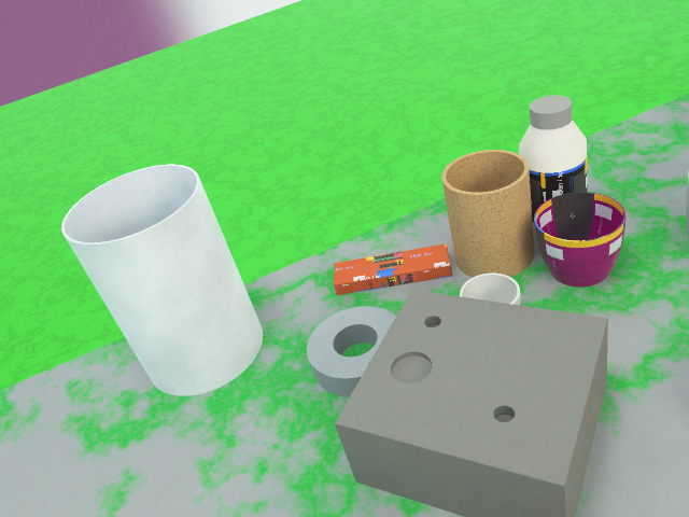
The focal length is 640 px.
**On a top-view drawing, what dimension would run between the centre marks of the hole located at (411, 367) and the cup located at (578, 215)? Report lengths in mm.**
~180 millimetres

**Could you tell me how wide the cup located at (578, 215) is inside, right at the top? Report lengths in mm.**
~59 millimetres

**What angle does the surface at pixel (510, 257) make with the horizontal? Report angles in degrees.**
~89°

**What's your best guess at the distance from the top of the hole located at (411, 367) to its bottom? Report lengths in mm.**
~4 millimetres

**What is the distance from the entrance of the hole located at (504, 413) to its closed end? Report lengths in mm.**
~7 millimetres

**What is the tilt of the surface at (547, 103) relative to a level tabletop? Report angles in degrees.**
~0°

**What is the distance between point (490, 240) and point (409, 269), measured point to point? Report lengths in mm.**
~70 millimetres

